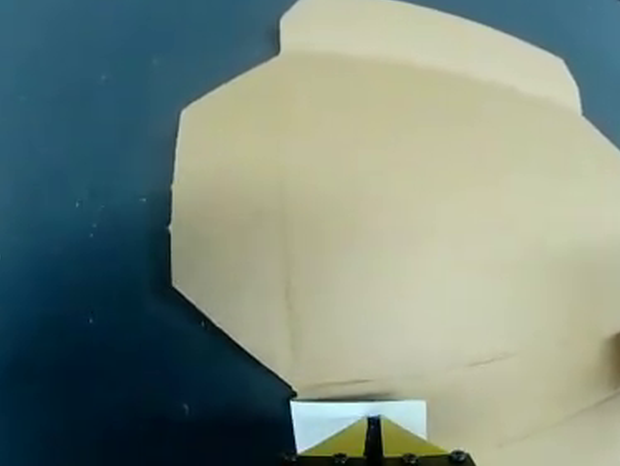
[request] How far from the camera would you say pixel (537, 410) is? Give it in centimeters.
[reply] 12 cm.
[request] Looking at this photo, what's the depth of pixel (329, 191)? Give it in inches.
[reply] 5 in.
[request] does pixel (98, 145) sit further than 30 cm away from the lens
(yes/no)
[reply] No.
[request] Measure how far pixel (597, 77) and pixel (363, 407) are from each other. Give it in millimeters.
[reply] 298 mm.
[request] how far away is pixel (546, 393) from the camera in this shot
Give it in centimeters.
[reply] 12 cm.
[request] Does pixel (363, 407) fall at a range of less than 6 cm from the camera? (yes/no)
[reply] No.
